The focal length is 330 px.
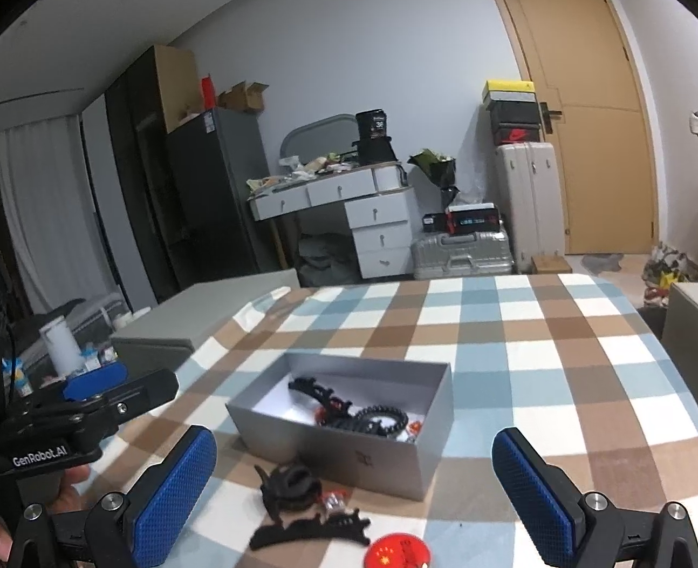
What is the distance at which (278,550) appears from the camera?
0.589 feet

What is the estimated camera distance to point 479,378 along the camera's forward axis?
12.86 inches

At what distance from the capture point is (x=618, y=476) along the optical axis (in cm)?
15.6

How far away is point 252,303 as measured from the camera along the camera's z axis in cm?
65.8

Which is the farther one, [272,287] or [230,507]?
[272,287]

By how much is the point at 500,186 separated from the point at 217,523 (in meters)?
1.925

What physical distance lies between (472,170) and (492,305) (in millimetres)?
1745

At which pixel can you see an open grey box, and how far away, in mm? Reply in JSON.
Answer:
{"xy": [348, 452], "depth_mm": 215}

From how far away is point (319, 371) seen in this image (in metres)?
0.335

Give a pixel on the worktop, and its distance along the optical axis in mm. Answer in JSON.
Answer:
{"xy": [536, 347], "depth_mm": 352}

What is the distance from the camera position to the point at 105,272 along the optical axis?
108.77 inches

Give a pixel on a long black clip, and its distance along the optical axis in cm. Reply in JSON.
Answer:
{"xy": [310, 532], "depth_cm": 18.4}

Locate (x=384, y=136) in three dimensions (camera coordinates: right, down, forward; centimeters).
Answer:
(19.1, -81.8, 170.9)

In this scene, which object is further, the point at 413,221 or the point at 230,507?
the point at 413,221

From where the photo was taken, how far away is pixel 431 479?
0.217m

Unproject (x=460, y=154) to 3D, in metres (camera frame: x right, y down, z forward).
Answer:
(0.695, -0.848, 1.935)

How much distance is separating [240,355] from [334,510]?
14.43 inches

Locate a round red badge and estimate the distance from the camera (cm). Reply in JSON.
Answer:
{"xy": [397, 560], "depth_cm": 15.3}

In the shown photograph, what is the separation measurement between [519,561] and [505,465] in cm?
13.3

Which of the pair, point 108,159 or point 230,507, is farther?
point 108,159

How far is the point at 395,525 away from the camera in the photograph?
0.186 meters
